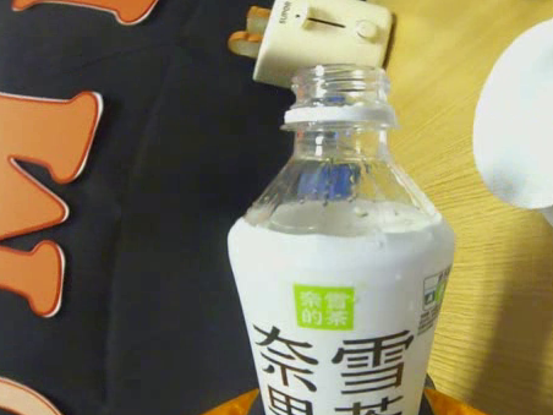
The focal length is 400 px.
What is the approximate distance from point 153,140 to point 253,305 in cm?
57.6

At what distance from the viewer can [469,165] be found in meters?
0.276

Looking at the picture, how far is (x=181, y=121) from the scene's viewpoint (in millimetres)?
632

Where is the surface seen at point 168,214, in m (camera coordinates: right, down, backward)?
(-0.173, 0.011, -0.606)

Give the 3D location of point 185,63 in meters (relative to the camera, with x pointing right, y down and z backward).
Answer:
(-0.170, -0.292, -0.646)

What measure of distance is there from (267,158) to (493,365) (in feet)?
1.744

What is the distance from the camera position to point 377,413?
92mm

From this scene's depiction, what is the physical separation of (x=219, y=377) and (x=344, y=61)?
1.879ft

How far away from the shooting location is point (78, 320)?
54.2 cm

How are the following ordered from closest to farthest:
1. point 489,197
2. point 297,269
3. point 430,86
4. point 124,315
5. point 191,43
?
point 297,269 < point 489,197 < point 430,86 < point 124,315 < point 191,43

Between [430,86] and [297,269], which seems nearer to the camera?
[297,269]

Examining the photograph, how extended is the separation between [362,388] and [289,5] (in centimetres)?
49.2

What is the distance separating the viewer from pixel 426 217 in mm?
89

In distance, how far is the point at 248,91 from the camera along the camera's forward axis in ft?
2.202

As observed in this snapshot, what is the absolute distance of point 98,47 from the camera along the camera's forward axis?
60.0 cm

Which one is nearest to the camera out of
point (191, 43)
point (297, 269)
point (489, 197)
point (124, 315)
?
point (297, 269)

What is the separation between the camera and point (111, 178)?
58.8 cm

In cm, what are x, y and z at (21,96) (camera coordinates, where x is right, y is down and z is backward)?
(-45.0, -22.2, -54.9)

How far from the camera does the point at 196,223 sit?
0.615 meters

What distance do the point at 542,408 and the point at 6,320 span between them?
27.43 inches

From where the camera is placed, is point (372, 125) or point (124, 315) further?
point (124, 315)

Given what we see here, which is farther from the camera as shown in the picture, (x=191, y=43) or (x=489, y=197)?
(x=191, y=43)

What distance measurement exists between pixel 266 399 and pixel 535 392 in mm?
157
